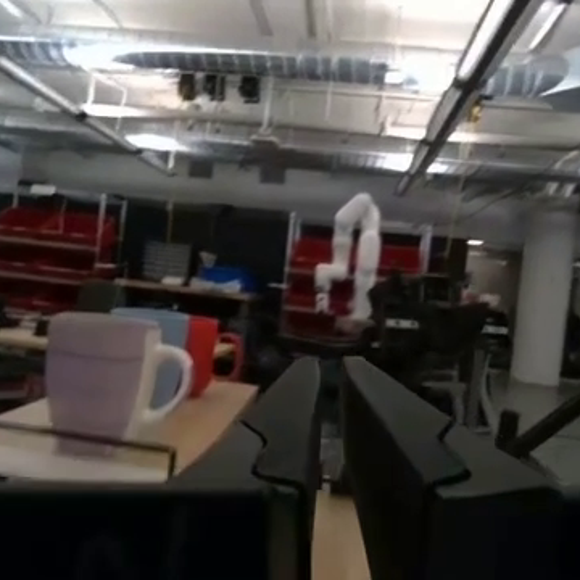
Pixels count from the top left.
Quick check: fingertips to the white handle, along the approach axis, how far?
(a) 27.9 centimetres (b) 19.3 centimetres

a

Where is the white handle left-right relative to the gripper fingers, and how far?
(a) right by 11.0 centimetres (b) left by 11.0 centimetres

b

